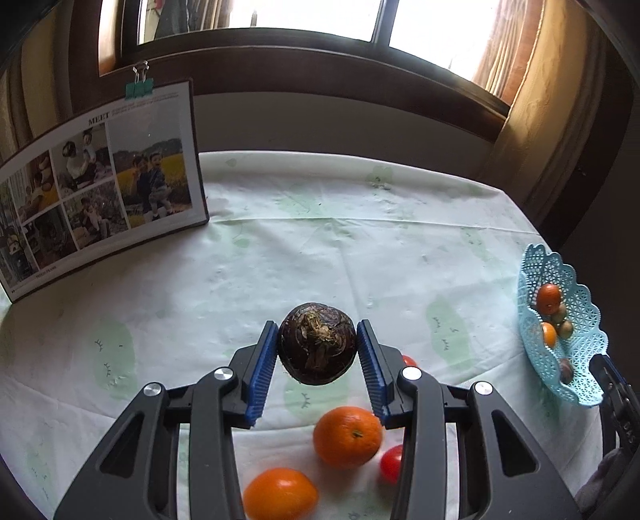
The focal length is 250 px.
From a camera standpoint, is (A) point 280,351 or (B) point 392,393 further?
(A) point 280,351

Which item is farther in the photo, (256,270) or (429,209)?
(429,209)

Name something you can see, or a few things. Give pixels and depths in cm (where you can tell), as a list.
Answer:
- photo calendar [100,180]
- light blue lattice basket [580,360]
- dark brown round fruit [317,344]: 10.6 cm

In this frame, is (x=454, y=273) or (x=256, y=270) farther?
(x=454, y=273)

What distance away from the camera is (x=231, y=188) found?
10.45 inches

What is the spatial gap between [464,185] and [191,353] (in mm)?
473

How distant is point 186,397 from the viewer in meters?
0.066

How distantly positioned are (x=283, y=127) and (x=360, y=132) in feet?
0.647

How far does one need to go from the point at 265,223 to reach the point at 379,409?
20.4 cm

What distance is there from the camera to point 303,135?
1.796 ft

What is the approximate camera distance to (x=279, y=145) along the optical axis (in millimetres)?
552

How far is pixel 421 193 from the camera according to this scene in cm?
33.0

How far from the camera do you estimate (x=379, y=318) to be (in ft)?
0.626

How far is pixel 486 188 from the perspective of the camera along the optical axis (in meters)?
0.410

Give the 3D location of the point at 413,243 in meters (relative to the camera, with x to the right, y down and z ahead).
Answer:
(0.106, -0.023, 0.256)

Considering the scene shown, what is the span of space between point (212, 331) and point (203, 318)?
0.041 feet

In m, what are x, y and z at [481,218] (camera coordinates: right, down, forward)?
(0.267, -0.075, 0.331)

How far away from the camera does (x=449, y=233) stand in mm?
283
